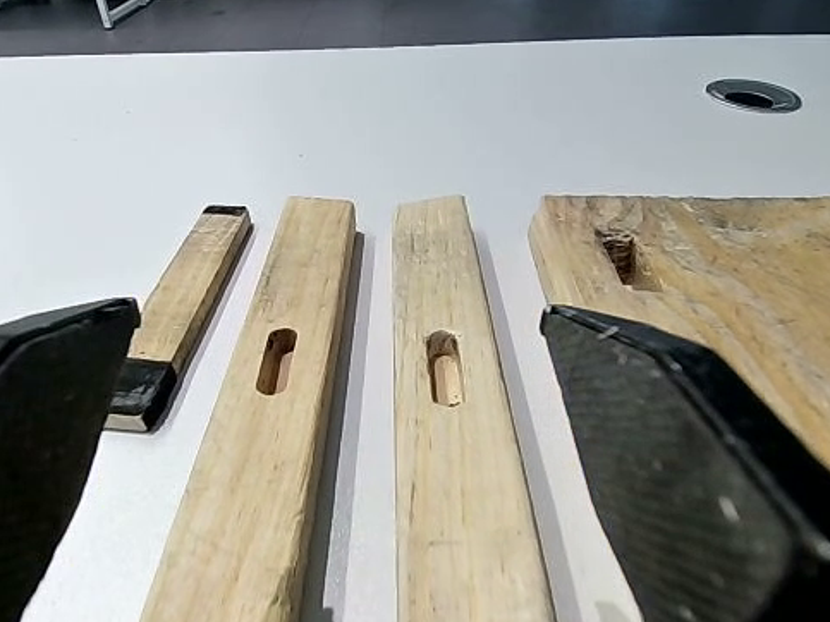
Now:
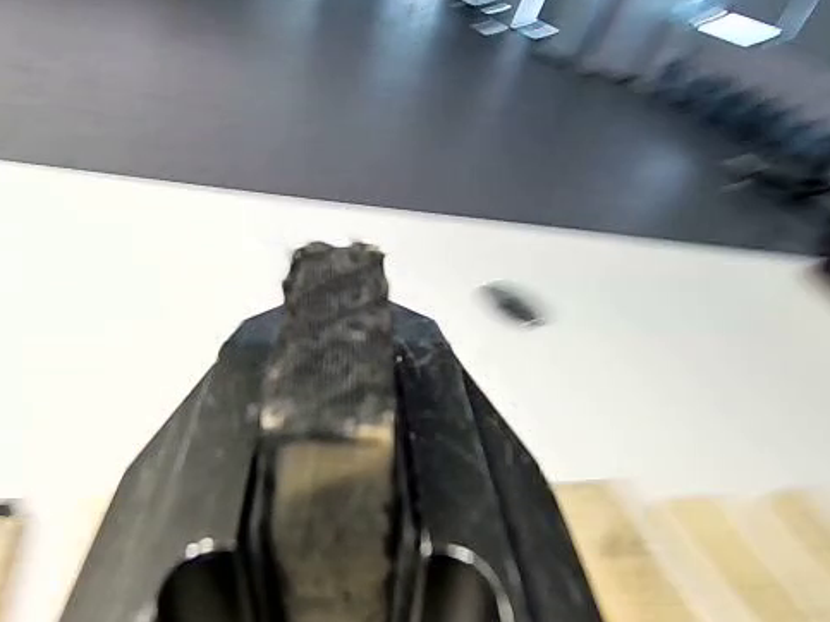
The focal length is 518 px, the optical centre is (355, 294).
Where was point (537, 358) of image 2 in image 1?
[778, 134]
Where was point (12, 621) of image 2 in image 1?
[234, 273]
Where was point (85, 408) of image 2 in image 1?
[290, 174]
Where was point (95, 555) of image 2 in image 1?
on the gripper
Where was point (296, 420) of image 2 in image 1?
moved
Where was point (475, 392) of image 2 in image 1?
on the gripper
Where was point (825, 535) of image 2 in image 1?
out of view
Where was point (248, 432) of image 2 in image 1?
on the gripper
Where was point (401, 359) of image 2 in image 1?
on the gripper
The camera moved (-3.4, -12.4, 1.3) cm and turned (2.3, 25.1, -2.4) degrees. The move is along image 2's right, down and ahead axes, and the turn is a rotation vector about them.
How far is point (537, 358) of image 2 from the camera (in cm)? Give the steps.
Match in image 1: (778, 134)
Lens distortion: small
Without the rotation = (778, 134) rotated by (-2.3, -25.1, 2.4) degrees = (488, 196)
Parallax in y = 196 - 358 = -162 px
Pixels from centre = 196 - 294 = -98 px
Depth = (focal length * move down - pixels from centre * move ahead) / parallax = (518 * (-12.4) - (-98) * 1.3) / (-162) = (-6423.2 - (-127.4)) / (-162) = -6295.8 / (-162) = 38.9 cm
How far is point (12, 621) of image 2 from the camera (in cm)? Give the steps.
Match in image 1: (234, 273)
Lens distortion: small
Without the rotation = (234, 273) rotated by (-2.3, -25.1, 2.4) degrees = (-52, 280)
Parallax in y = 280 - 621 = -341 px
Pixels from centre = 280 - 294 = -14 px
Depth = (focal length * move down - pixels from centre * move ahead) / parallax = (518 * (-12.4) - (-14) * 1.3) / (-341) = (-6423.2 - (-18.2)) / (-341) = -6405 / (-341) = 18.8 cm
